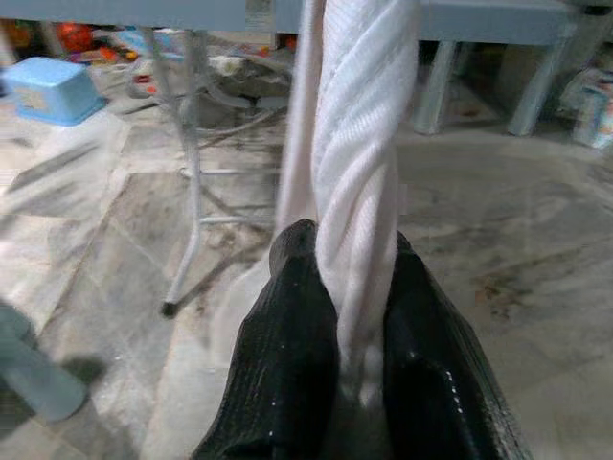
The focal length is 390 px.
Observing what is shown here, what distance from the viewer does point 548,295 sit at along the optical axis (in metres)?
1.070

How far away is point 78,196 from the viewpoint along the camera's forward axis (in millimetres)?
1252

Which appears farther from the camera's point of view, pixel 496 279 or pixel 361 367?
pixel 496 279

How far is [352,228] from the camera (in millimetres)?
60

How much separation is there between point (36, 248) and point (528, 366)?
1313 mm

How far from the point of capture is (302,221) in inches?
3.44

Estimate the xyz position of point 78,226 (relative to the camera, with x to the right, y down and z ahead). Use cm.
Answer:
(-68.0, 0.1, 115.6)

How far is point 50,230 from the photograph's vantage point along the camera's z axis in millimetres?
1141

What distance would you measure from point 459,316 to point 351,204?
0.083 ft

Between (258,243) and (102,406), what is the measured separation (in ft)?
1.802

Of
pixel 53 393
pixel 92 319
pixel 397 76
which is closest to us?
pixel 397 76

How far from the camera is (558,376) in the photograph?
89.7cm

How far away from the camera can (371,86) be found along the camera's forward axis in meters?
0.061

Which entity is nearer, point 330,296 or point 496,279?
point 330,296

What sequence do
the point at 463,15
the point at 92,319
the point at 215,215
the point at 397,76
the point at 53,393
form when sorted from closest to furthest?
the point at 397,76, the point at 463,15, the point at 53,393, the point at 92,319, the point at 215,215

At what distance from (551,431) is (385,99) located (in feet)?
3.324

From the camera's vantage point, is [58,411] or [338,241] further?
[58,411]

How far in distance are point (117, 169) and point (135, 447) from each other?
0.937 metres

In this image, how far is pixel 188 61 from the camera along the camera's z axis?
874mm

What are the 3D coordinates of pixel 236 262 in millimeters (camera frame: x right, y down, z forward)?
(-198, 100, 1094)

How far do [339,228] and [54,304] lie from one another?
1118 millimetres

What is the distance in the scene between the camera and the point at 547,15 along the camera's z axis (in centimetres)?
45.4

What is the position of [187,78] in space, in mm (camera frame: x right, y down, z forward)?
(-272, -338, 888)
